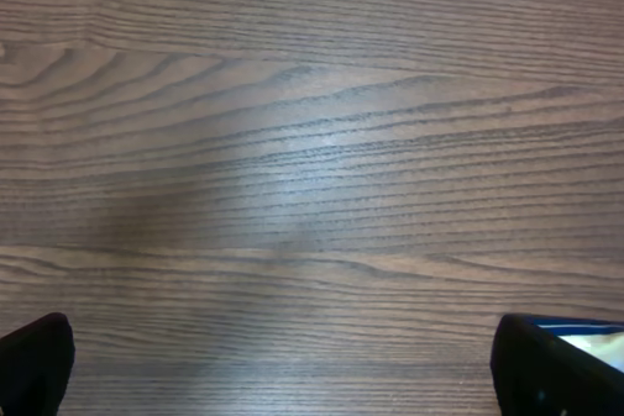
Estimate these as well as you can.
Would the hand remain short of the pouch located at 608,341 following a 6.2 cm forward move along its axis? Answer yes or no.
yes
In which direction and by how much should the end effector translate sideways to align with the pouch located at 608,341? Reply in plain English.
Compared with the fingertips, the pouch located at 608,341 sits off to the side by 23.7 cm right.
How far is the pouch located at 608,341 displaced vertically from the end effector's aim, in the end effector frame? Reply in plain English.
In the eye-in-hand camera, the up/down gap between the gripper's aim and the pouch located at 608,341 is 14.5 cm down.
